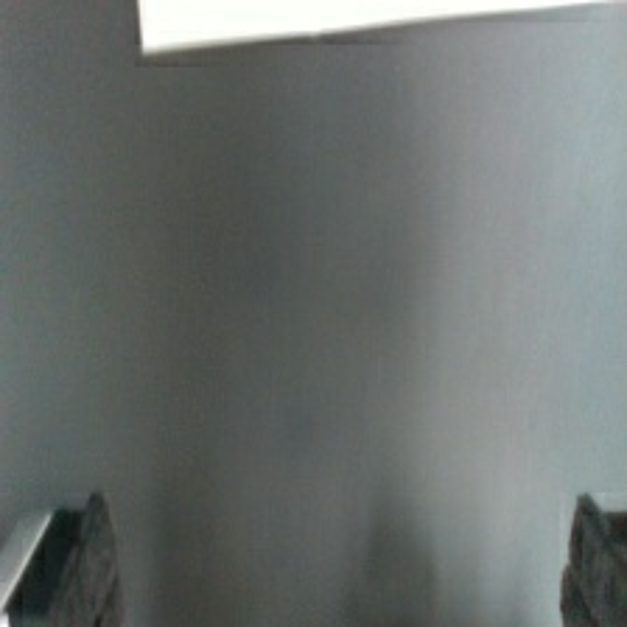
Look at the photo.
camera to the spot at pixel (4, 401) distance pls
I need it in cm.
14.1 centimeters
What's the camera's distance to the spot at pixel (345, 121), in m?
0.127 meters
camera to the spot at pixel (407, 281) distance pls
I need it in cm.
13.5 centimeters
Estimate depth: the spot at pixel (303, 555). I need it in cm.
15.3 centimeters
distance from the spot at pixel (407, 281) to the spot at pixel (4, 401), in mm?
130 millimeters
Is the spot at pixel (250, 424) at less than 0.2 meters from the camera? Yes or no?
Yes
